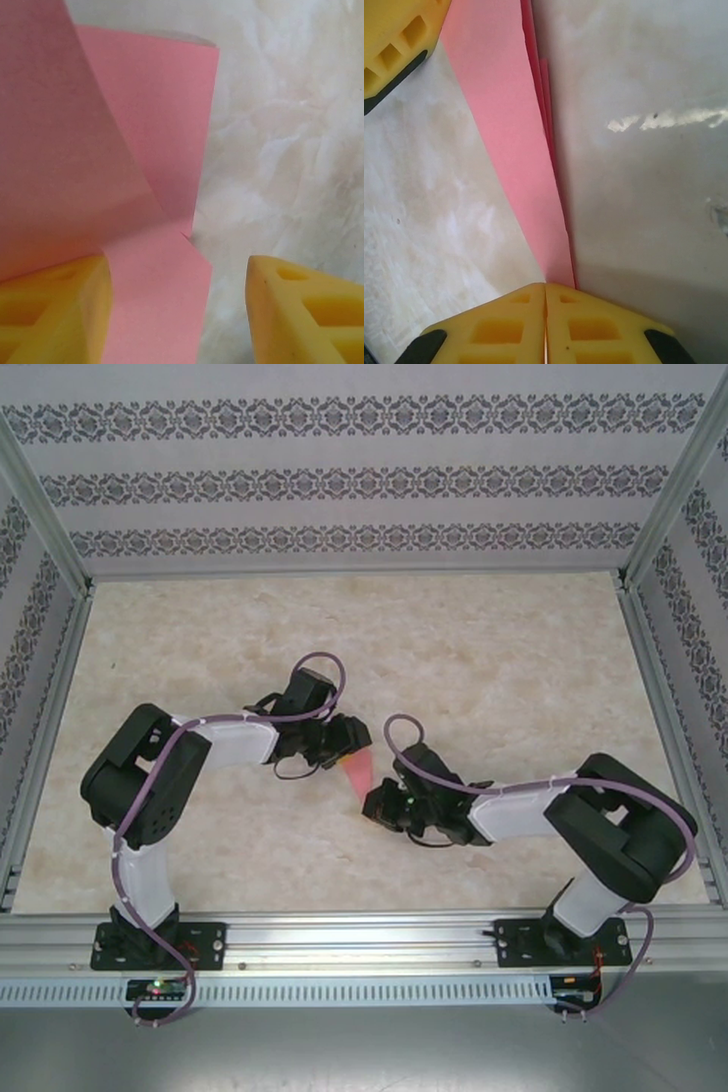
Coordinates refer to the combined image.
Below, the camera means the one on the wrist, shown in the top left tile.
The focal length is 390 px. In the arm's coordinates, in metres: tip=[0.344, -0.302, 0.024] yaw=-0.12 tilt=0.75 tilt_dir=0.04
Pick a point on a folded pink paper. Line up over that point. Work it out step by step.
Folded pink paper: pixel (23, 129)
Spot straight below the gripper: (145, 249)
Error right in the picture ≈ -0.027 m
Error up in the picture ≈ 0.040 m
Picture right, in the arm's axes = (cos(yaw), sin(yaw)) = (cos(-0.12), sin(-0.12)) = (0.993, -0.120)
Picture up, in the arm's axes = (-sin(yaw), cos(yaw)) = (0.120, 0.993)
Move = error right × picture right + error up × picture up = -0.027 × (0.993, -0.120) + 0.040 × (0.120, 0.993) = (-0.022, 0.043) m
Goal = tip + move = (0.344, -0.302) + (-0.022, 0.043) = (0.322, -0.259) m
Distance to move = √((-0.022)² + 0.043²) = 0.048 m
Lined up before the move (within 0.02 m)? 0.048 ≥ 0.02, so no
